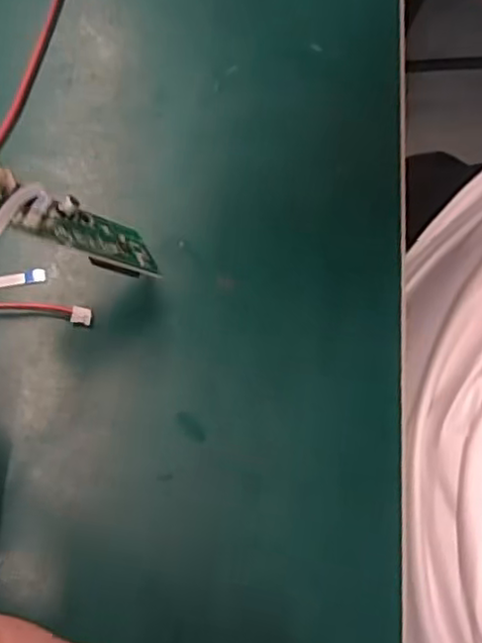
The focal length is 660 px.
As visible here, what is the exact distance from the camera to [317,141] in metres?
0.28

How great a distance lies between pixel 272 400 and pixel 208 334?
0.03m

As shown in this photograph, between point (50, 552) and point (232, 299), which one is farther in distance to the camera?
point (232, 299)

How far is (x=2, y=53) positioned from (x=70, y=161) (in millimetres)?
56

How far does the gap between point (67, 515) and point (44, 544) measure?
0.039 feet

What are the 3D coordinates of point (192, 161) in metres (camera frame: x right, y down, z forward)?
(-0.021, -0.063, 0.265)

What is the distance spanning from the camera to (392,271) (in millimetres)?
262

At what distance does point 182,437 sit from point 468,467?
124mm

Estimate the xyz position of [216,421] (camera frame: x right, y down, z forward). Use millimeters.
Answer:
(-10, 36, 233)

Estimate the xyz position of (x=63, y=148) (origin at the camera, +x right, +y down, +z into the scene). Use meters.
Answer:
(-0.072, -0.069, 0.258)

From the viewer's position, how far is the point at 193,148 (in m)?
0.27

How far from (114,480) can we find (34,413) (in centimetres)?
3.7

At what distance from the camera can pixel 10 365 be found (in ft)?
0.76

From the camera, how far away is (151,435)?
0.23m

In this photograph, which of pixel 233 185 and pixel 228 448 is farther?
pixel 233 185

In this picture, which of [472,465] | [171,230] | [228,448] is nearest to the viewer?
[228,448]

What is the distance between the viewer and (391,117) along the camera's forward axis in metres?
0.28

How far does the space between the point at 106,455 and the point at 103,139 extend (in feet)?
0.41

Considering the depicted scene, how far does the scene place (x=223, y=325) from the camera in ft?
0.81

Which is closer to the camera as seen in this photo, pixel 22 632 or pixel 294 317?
pixel 22 632

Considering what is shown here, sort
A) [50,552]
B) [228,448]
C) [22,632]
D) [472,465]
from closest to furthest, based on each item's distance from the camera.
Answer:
[22,632] → [50,552] → [228,448] → [472,465]

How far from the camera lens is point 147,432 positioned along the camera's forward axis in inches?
9.03

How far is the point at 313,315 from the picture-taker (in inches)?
9.95
